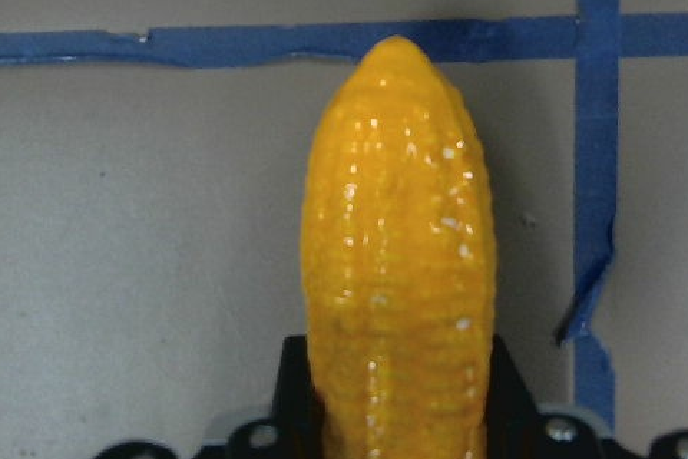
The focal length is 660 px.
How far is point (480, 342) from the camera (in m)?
0.133
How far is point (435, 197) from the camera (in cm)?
13.2
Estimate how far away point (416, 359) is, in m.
0.129
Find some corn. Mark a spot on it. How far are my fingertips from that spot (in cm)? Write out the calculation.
Where the fingertips would meet: pixel (393, 381), depth ≈ 16.0 cm
Corn: pixel (399, 243), depth ≈ 13.1 cm
Ahead = object depth - fingertip depth = 13.1 - 16.0 = -2.9 cm
Right of the fingertips ≈ -0.1 cm
Down from the fingertips ≈ -3.8 cm
Total distance = √(ahead² + right² + down²) = √((-2.9)² + (-0.1)² + (-3.8)²) = 4.8 cm
